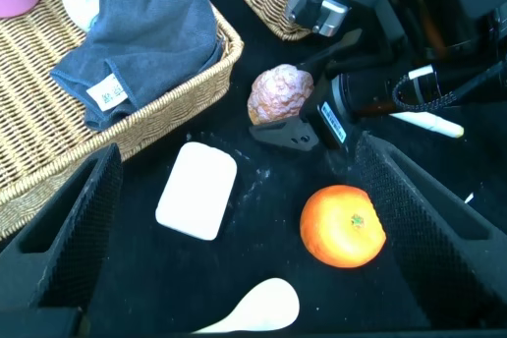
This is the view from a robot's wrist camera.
[request] Guess the length of the white soap bar @ (196,195). Give it in cm. A rough figure will do. Write numbers in words.
[reply] Eight centimetres
[request] Give me the depth of the white soap bar @ (196,195). Give it in cm. A rough figure will do. Write numbers in words.
[reply] Twenty-nine centimetres
[request] How wide must the gripper open to fit around the white soap bar @ (196,195)? Give it in cm. A rough figure will do. Write numbers in words.
[reply] Six centimetres
[request] In this picture, how far from the camera is the orange @ (342,234)? Give it in cm. A rough figure will do. Write numbers in words.
[reply] Twenty-seven centimetres
[request] What's the distance between the white soap bar @ (196,195) and the orange @ (342,234)? Give it in cm. A rough figure will do. Write numbers in words.
[reply] Thirteen centimetres
[request] Need depth of the spoon @ (265,311) from the camera. Give it in cm. A rough figure will do. Write numbers in words.
[reply] Twenty-eight centimetres
